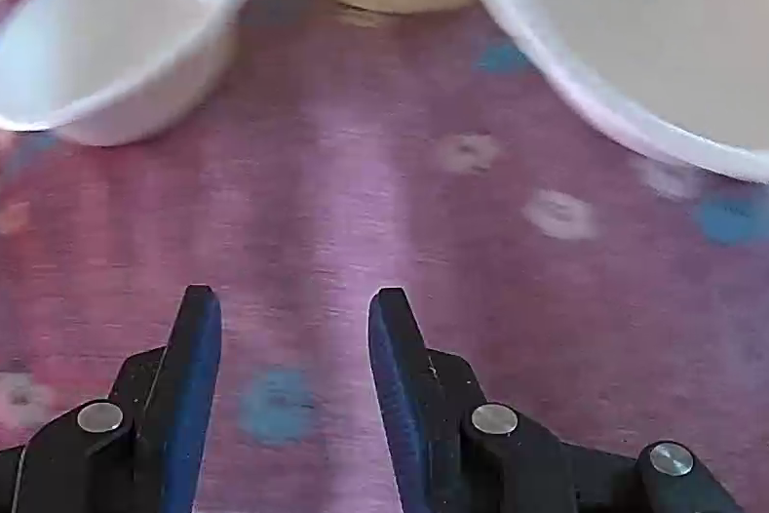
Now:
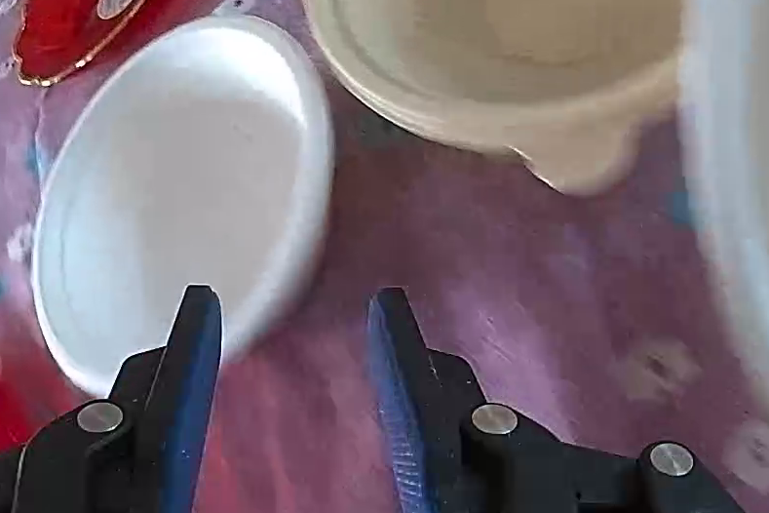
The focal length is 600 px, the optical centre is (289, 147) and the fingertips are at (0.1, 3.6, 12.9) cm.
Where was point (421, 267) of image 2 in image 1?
[292, 92]
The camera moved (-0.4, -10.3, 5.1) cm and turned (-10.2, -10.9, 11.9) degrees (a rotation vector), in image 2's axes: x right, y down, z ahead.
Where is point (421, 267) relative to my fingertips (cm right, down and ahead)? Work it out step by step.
Match in image 1: (292, 92)
Lens distortion: small
Without the rotation = (292, 92) rotated by (10.2, 10.9, -11.9) degrees = (386, -32)
Shift in y = -32 − 267 = -299 px
Pixels from centre = -32 − 147 = -179 px
Depth = (focal length × move down − pixels from centre × move ahead) ÷ shift = (600 × (-10.3) − (-179) × 5.1) ÷ (-299) = (-6180 − (-912.9)) ÷ (-299) = -5267.1 ÷ (-299) = 17.6 cm
Right of the camera ≈ 4.0 cm
Down from the camera ≈ 3.6 cm
Offset = (right, down, depth) − fingertips = (4.0, 3.6, 17.6) − (0.1, 3.6, 12.9) = (3.9, 0.0, 4.7) cm
Between the fingers? no
